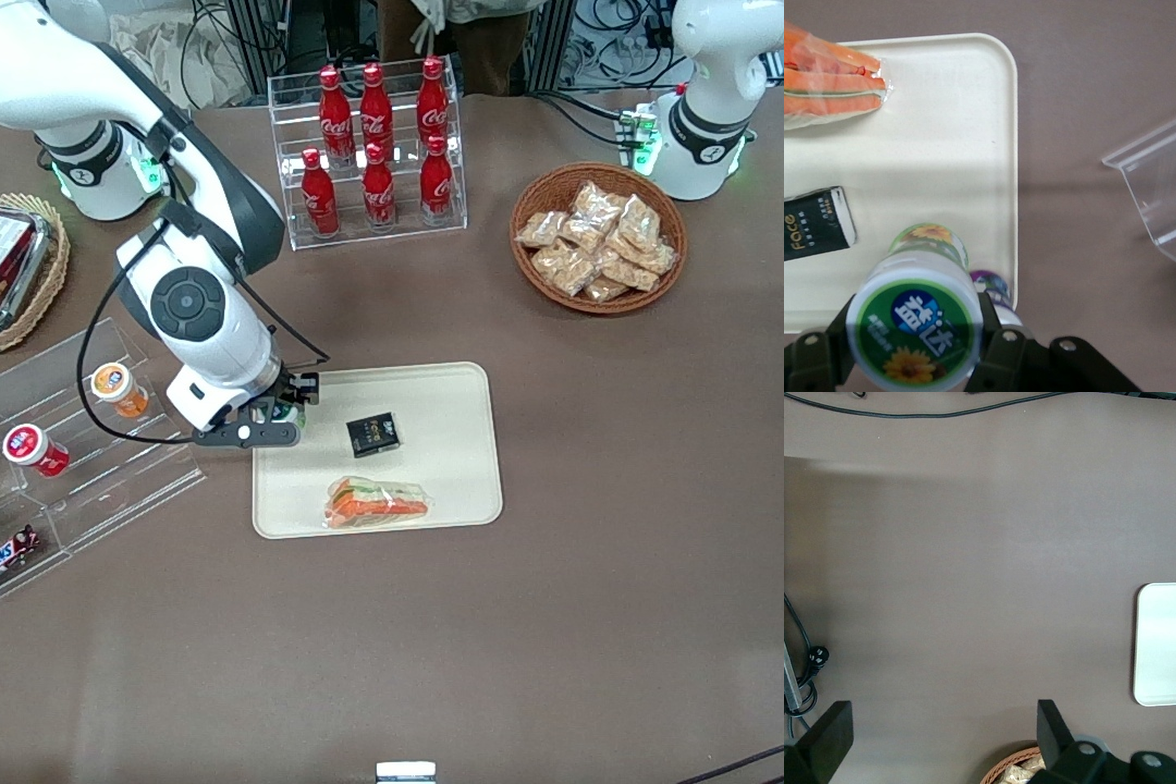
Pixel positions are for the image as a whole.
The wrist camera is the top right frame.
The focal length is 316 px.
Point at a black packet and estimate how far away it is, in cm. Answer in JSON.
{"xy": [807, 225], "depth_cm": 26.9}
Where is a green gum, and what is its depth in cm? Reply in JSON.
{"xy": [914, 331], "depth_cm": 12.0}
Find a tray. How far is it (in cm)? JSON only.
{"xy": [947, 114], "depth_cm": 27.3}
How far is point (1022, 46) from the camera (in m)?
0.260
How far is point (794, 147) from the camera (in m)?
0.286
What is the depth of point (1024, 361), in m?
0.095
